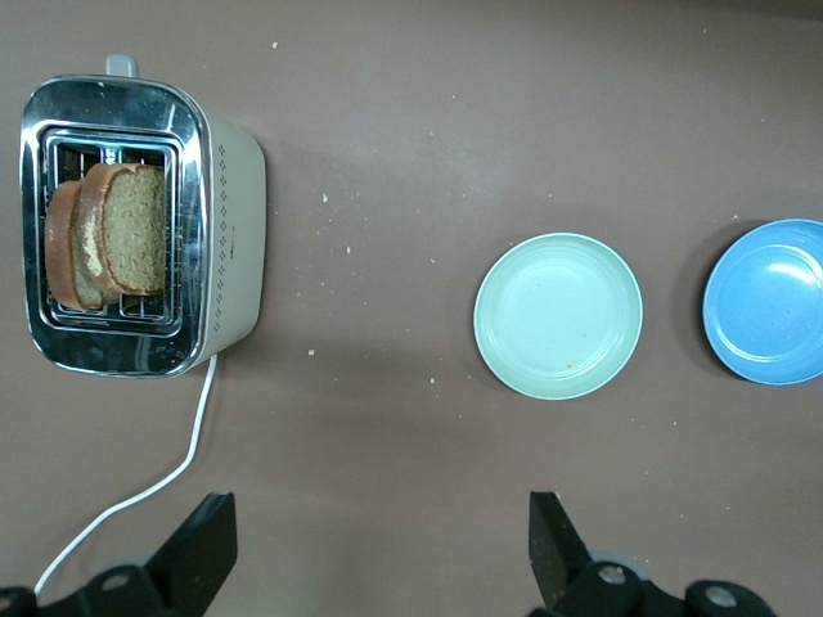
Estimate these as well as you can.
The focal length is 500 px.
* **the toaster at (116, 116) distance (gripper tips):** 39.0 cm
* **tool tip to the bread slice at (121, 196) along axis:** 22.9 cm
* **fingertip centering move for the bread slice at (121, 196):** left by 21.7 cm / up by 13.3 cm
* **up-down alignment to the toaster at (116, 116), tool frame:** up by 19.8 cm
